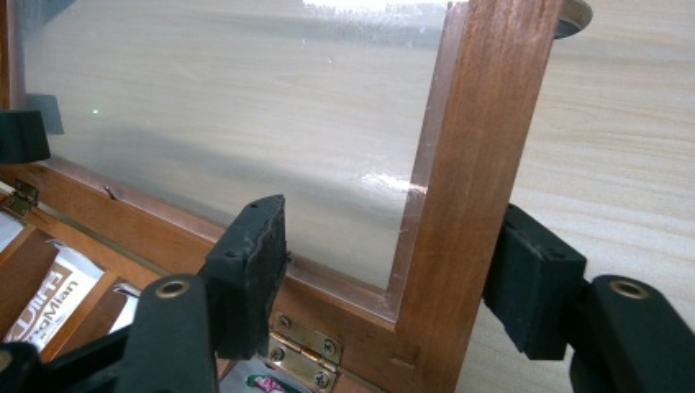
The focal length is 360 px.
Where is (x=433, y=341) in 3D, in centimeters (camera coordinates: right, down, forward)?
(2.0, 3.4, 8.2)

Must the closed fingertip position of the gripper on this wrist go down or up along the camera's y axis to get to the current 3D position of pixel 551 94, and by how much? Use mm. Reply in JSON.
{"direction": "up", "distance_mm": 64}

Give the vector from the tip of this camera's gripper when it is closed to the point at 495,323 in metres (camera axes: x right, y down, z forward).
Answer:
(0.052, 0.046, 0.034)

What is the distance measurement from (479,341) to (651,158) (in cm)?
12.1

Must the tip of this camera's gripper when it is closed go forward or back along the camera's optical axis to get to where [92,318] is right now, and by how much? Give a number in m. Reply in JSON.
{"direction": "forward", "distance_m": 0.021}

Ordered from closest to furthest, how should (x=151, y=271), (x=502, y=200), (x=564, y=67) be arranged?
(x=502, y=200) → (x=151, y=271) → (x=564, y=67)

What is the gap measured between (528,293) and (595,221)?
0.386 feet

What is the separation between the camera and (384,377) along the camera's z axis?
8.4cm

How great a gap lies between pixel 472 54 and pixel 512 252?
0.041m

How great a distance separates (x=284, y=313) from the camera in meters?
0.095

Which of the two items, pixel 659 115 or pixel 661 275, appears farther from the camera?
pixel 659 115

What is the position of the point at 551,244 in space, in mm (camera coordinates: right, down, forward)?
(40, 10, 70)

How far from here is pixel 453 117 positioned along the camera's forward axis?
7.3cm

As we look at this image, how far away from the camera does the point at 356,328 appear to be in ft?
0.293

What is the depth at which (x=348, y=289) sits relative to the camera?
98mm

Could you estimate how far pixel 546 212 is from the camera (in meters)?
0.166

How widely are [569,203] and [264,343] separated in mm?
153

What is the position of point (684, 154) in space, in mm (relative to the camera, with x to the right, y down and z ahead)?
(157, -19, 164)

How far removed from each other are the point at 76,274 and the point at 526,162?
225 millimetres

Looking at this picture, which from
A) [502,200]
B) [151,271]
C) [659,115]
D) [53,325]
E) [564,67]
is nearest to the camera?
[502,200]

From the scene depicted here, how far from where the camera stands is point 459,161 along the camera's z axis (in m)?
0.073

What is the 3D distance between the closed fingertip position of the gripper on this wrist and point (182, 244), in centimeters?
7.0

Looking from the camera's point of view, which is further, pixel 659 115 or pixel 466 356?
pixel 659 115

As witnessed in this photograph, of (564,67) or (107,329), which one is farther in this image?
(564,67)

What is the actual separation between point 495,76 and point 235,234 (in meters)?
0.063

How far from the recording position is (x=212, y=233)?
0.420 ft

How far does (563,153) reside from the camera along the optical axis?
179mm
